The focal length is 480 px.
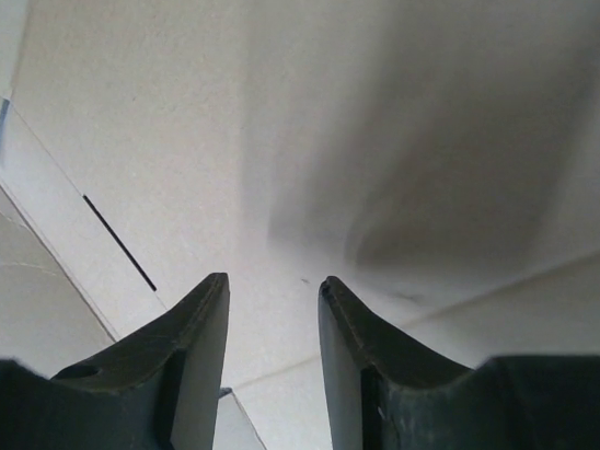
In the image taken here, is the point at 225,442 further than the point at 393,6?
Yes

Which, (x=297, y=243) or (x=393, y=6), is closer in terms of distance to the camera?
(x=393, y=6)

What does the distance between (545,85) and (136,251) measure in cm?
19.2

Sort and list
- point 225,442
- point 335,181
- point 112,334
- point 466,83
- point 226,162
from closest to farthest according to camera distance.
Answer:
point 466,83 → point 335,181 → point 226,162 → point 225,442 → point 112,334

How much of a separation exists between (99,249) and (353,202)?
0.165 m

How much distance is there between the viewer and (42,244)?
291 mm

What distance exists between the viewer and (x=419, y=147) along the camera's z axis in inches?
5.29

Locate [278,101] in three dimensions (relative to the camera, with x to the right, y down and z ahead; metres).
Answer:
(-0.007, -0.040, 0.154)

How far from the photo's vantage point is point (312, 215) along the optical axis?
6.47 inches

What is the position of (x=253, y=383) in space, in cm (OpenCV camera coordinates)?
(-2.2, 7.5, 22.3)

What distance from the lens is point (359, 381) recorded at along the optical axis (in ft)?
0.232

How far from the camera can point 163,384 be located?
6.8cm

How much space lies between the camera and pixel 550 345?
5.34 inches

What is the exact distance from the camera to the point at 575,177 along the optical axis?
0.116m

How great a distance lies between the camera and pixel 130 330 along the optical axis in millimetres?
272

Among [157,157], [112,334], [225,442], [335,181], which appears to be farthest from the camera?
[112,334]

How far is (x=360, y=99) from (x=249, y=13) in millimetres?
46

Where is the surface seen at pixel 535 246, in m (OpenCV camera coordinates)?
(0.062, 0.006, 0.127)

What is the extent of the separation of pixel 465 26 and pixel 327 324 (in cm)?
8.0

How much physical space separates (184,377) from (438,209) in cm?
9.0

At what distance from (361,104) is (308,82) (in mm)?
19

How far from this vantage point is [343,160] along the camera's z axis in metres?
0.149
